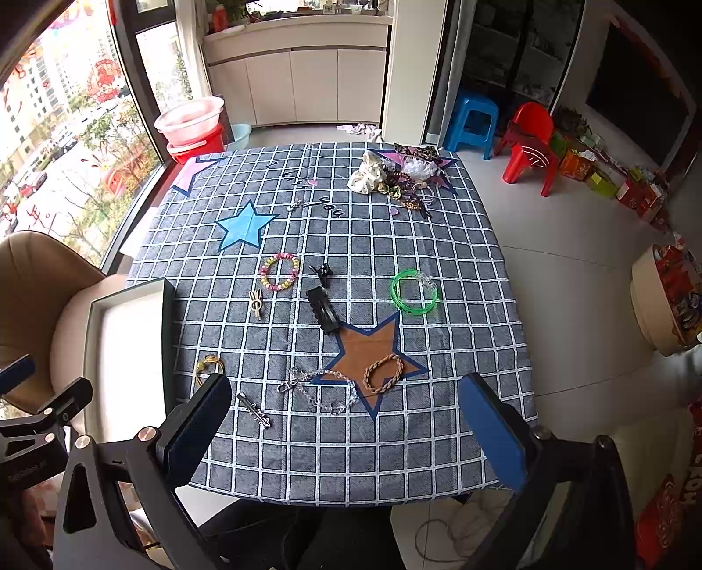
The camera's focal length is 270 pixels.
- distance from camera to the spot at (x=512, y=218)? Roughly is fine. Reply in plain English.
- It's roughly 1271 millimetres from the lens.
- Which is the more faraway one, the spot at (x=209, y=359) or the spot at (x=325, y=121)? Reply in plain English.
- It's the spot at (x=325, y=121).
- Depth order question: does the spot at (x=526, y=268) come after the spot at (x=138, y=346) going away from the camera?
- yes
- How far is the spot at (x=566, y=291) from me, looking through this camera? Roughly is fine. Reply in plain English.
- About 1075 millimetres from the camera.
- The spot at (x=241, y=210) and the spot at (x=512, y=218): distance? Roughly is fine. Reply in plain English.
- It's about 1427 millimetres.
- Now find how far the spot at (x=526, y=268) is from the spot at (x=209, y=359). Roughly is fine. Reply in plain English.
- Close to 1379 millimetres.
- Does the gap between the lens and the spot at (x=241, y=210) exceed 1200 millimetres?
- no
